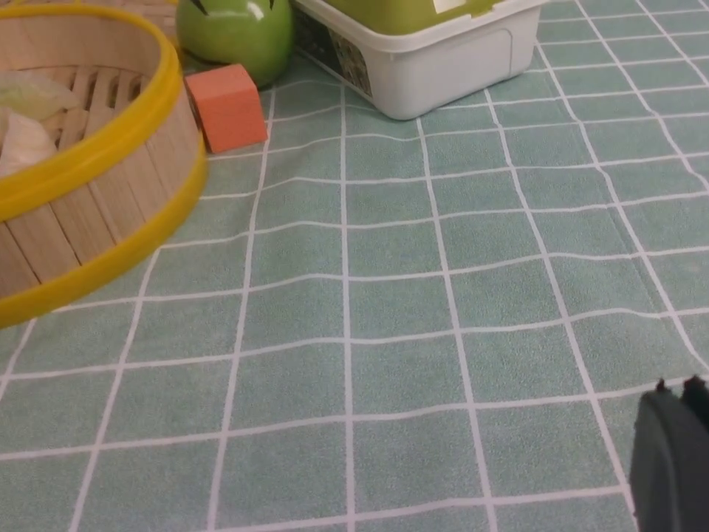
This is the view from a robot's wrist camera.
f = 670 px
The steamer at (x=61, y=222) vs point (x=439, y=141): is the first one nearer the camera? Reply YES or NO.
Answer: YES
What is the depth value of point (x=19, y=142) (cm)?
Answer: Estimated at 35.8 cm.
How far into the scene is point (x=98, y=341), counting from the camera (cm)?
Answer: That's 30.9 cm.
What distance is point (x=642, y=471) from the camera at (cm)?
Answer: It's about 9.7 cm away.
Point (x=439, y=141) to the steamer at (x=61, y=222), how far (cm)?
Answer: Somewhere around 21.0 cm.
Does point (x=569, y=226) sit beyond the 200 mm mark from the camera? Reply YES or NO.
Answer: YES
